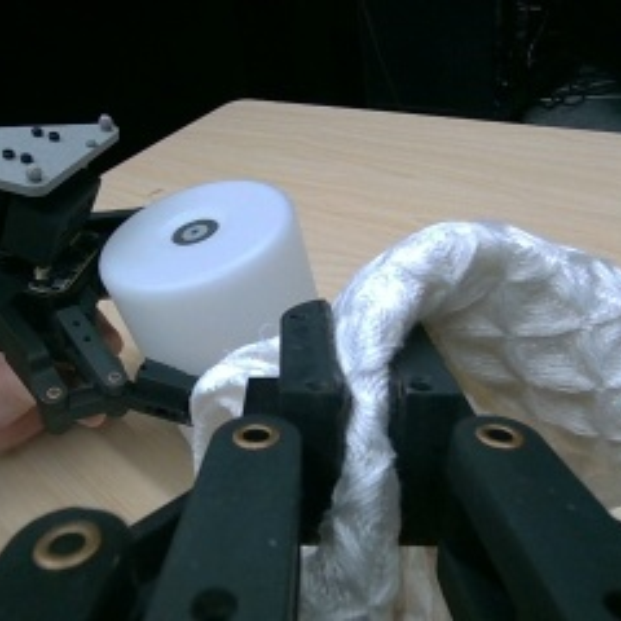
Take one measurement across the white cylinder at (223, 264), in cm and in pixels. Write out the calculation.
Physical size ≈ 7.5 cm
Opposite edges: (123, 316), (297, 226)
Size in the image = √((297 − 123)² + (316 − 226)²) = 196 px
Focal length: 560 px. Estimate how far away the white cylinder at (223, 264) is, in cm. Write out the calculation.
Depth = focal length × physical size ÷ size in the image = 560 × 7.5 ÷ 196 = 21.4 cm
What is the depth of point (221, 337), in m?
0.21
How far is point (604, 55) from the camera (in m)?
1.75
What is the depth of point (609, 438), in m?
0.10
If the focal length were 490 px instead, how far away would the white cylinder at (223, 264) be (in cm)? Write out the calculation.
Depth = focal length × physical size ÷ size in the image = 490 × 7.5 ÷ 196 = 18.8 cm
